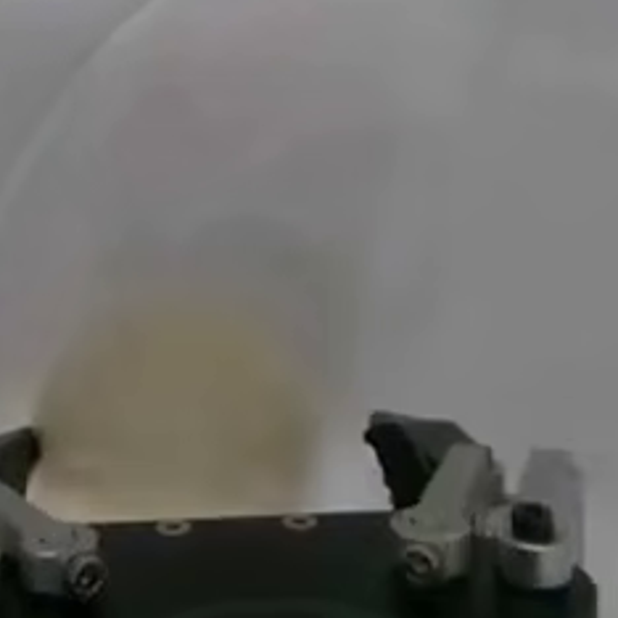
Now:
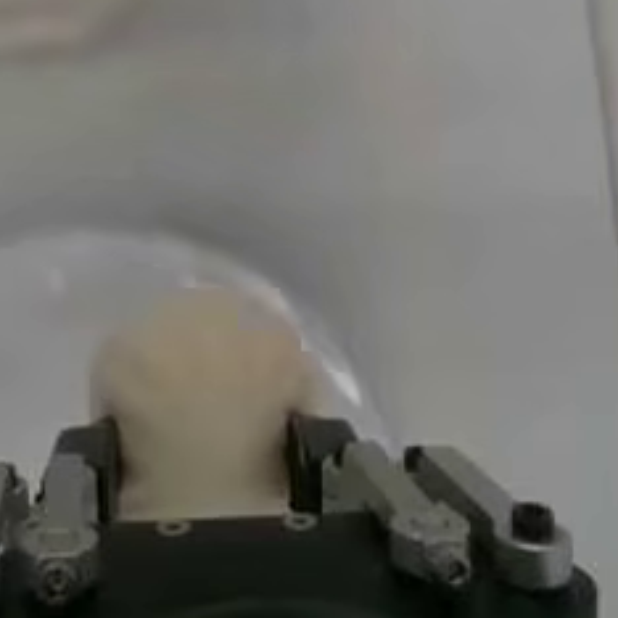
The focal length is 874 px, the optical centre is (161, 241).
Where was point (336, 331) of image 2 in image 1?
out of view
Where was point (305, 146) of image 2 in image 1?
out of view
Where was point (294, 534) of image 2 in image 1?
on the gripper
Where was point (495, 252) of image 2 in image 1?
out of view
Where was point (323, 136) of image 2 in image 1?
out of view
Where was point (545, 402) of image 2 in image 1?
out of view
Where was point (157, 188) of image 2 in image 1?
out of view
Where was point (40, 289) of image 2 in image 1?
out of view
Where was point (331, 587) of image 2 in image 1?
on the gripper
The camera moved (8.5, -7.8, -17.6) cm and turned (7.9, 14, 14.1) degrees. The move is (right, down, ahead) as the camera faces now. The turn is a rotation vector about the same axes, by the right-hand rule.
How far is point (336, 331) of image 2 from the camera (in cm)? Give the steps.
In image 1: out of view, so can't triangulate
Depth by eye ~ 48.9 cm
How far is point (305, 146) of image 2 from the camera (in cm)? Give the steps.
In image 1: out of view, so can't triangulate
Depth by eye ~ 50.3 cm
